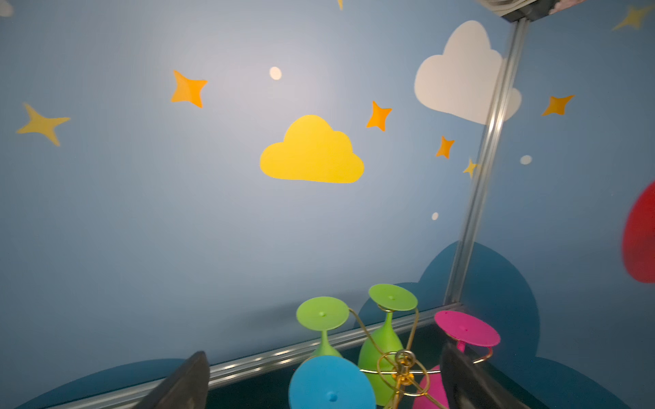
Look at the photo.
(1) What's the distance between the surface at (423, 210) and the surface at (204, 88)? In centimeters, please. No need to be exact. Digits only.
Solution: 62
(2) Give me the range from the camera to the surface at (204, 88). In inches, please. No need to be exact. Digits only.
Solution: 15
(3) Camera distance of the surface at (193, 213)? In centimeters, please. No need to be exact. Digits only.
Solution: 44
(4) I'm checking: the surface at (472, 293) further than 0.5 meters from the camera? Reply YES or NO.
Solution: YES
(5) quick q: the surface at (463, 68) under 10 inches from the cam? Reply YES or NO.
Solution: NO
